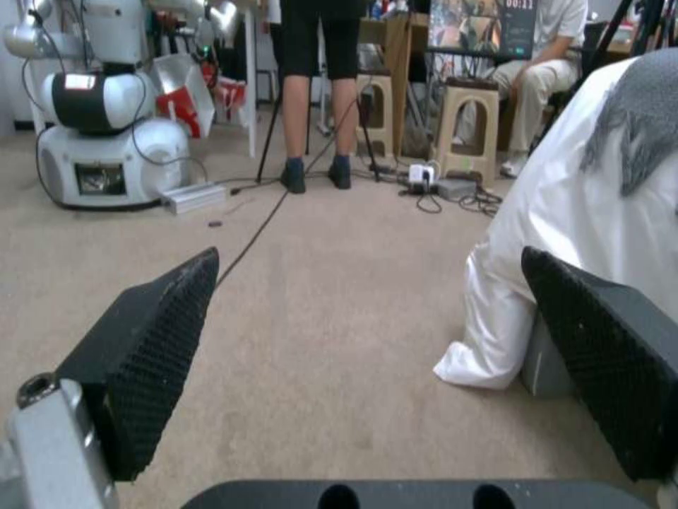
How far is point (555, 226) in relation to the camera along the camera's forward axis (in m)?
0.60

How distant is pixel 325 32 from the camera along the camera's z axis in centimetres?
159.6

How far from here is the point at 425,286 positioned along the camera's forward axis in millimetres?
1096

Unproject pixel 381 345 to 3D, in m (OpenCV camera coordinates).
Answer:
(0.104, 0.169, 0.872)

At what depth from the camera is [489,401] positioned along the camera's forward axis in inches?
29.12

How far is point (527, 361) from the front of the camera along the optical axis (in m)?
0.74

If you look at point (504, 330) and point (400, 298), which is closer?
point (504, 330)

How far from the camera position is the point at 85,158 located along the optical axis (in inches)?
50.14

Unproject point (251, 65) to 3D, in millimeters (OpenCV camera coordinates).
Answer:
(-496, -797, 1924)

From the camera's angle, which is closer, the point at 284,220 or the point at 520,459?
the point at 520,459

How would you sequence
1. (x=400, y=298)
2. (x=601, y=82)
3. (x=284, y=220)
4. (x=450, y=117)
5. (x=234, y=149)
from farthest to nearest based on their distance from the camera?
(x=234, y=149) > (x=450, y=117) > (x=284, y=220) > (x=400, y=298) > (x=601, y=82)

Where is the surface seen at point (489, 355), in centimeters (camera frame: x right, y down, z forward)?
(31.9, 16.1, 74.1)

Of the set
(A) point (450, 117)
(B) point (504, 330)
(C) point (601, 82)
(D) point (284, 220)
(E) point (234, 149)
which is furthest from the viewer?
(E) point (234, 149)

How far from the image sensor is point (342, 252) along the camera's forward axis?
4.119 feet

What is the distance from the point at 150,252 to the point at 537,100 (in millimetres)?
2135

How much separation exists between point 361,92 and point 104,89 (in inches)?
56.07

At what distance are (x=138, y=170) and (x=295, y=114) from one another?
0.68 m

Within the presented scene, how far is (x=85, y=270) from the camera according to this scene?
1.04m

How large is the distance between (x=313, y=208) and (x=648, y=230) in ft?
4.06

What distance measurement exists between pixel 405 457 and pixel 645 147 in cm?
52.1

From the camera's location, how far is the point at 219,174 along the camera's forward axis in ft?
6.03

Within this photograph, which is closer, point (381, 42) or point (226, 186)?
point (226, 186)

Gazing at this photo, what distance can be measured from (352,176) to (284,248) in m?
0.87
